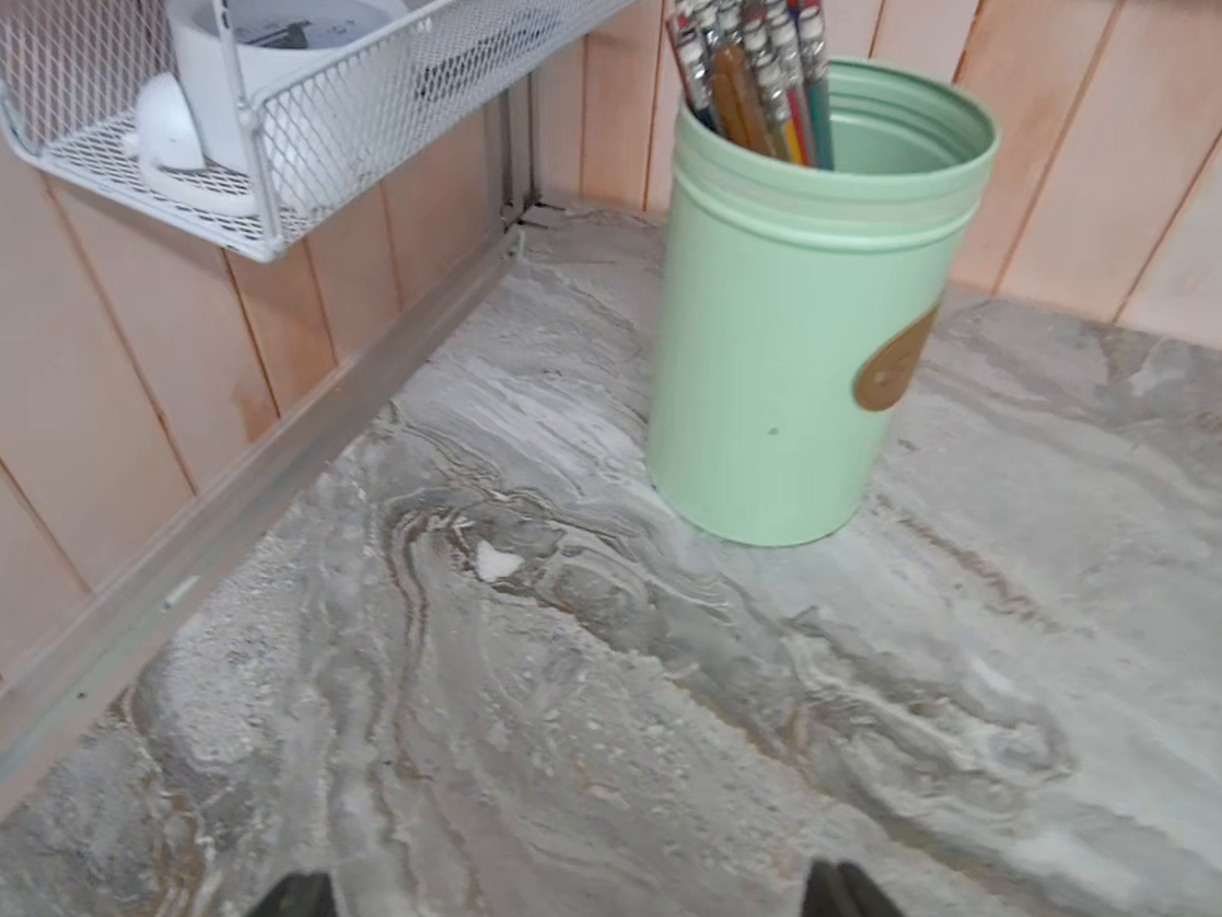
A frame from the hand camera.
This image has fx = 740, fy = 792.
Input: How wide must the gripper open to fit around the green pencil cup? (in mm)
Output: 97
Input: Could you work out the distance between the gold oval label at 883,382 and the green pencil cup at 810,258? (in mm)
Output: 62
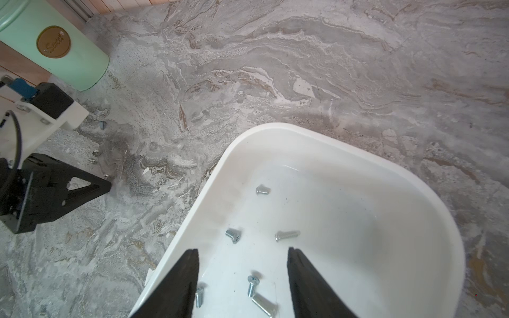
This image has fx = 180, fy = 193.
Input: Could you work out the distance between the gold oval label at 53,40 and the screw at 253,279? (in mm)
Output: 521
